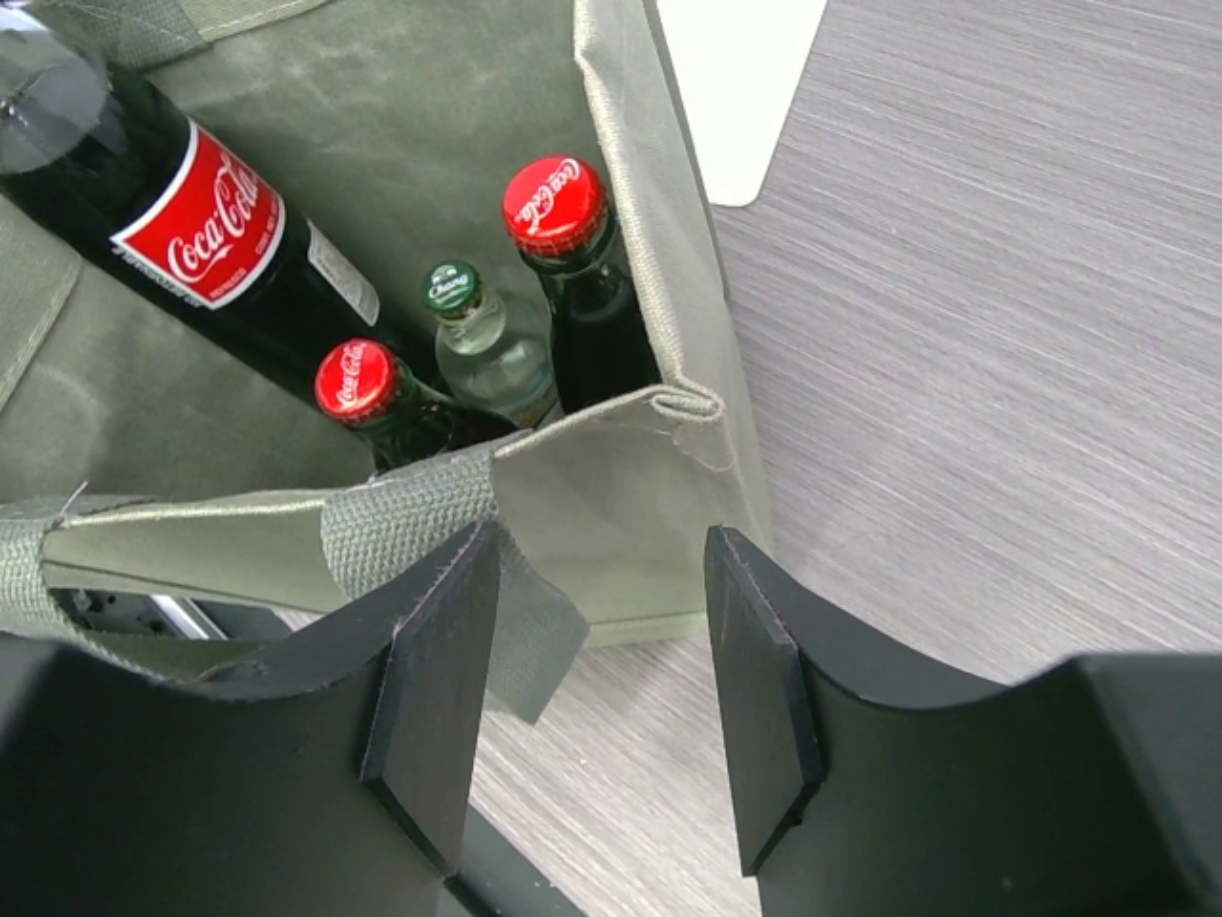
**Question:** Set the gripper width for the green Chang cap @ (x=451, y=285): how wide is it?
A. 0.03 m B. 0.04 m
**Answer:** A

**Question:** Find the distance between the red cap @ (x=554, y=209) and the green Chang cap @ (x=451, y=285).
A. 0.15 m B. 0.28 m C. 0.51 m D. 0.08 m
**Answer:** A

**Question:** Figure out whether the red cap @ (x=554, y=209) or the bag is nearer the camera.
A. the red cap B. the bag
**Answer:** A

